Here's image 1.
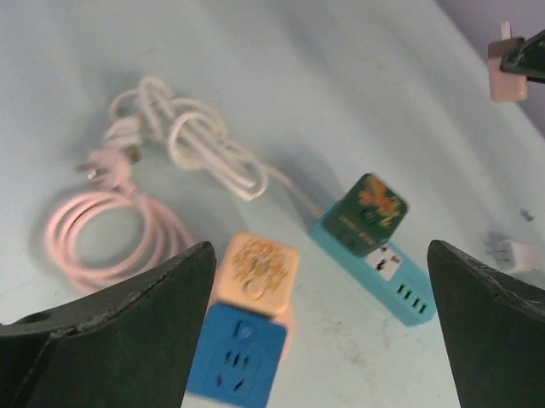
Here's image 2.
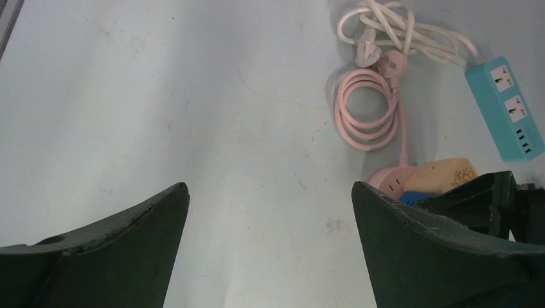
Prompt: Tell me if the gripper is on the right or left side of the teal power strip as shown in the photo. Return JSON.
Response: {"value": "left"}

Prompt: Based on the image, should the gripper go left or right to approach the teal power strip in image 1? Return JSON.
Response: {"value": "right"}

